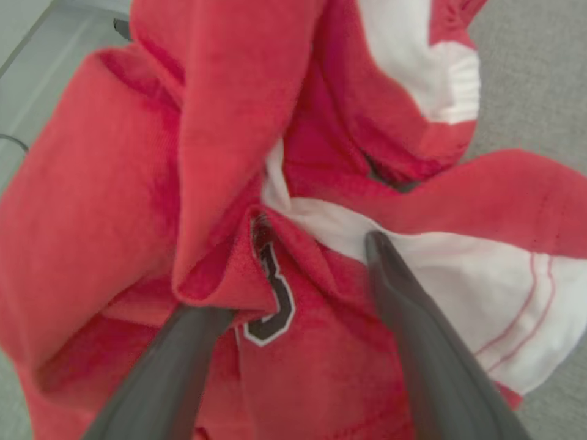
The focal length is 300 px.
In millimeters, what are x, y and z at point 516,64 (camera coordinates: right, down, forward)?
(105, -73, 133)

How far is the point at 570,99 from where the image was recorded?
0.408 ft

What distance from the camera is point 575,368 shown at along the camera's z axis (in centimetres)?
9.0

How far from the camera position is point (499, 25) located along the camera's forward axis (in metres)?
0.14

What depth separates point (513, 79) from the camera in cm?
13.0

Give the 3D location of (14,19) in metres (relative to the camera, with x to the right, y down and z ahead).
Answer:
(-0.498, -0.359, 0.516)

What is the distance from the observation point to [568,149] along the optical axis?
11.6 centimetres

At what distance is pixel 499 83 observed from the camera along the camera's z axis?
129mm

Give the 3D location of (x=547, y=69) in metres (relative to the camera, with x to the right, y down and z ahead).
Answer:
(0.119, -0.071, 0.131)

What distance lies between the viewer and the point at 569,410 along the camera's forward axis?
8.6cm

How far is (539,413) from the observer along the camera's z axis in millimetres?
87

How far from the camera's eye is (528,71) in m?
0.13
